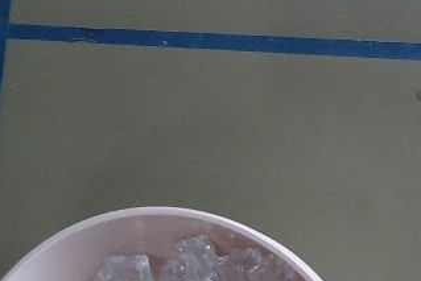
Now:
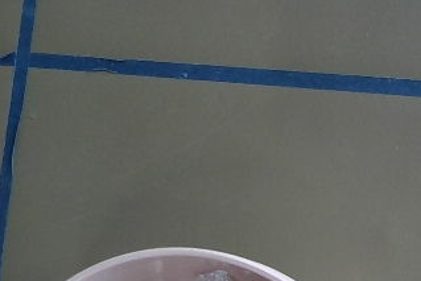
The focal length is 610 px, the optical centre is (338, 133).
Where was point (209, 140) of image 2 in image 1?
[190, 108]
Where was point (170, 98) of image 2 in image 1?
[150, 66]
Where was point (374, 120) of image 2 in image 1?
[356, 84]
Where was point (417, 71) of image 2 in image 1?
[399, 34]
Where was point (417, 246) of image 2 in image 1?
[401, 209]
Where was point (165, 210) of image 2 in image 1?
[147, 179]
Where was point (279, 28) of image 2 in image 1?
out of view
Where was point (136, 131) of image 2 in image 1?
[117, 100]
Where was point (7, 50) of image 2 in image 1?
out of view
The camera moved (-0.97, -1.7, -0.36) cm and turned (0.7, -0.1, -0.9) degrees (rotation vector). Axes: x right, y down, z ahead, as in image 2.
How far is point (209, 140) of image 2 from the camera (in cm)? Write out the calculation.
Match in image 1: (190, 108)
Lens distortion: small
Without the rotation = (190, 108) rotated by (-0.7, 0.1, 0.9) degrees = (192, 113)
Parallax in y = 113 - 140 = -27 px
Pixels from centre = 113 - 133 = -20 px
Depth = (focal length × move down - pixels from centre × move ahead) / parallax = (610 × (-1.7) - (-20) × (-0.36)) / (-27) = (-1037 - 7.2) / (-27) = -1044.2 / (-27) = 38.7 cm
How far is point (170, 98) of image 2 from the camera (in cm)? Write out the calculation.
Match in image 1: (150, 66)
Lens distortion: small
Without the rotation = (150, 66) rotated by (-0.7, 0.1, 0.9) degrees = (152, 71)
Parallax in y = 71 - 98 = -27 px
Pixels from centre = 71 - 133 = -62 px
Depth = (focal length × move down - pixels from centre × move ahead) / parallax = (610 × (-1.7) - (-62) × (-0.36)) / (-27) = (-1037 - 22.32) / (-27) = -1059.32 / (-27) = 39.2 cm
